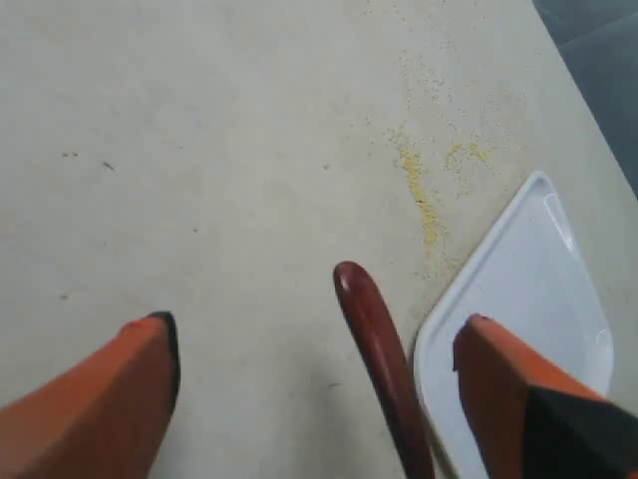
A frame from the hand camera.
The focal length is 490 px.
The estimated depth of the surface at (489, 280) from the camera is 12.9 inches.
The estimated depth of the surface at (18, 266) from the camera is 5.5 inches.
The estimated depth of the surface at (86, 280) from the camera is 6.0 inches.
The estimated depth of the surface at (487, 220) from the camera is 13.6 inches.
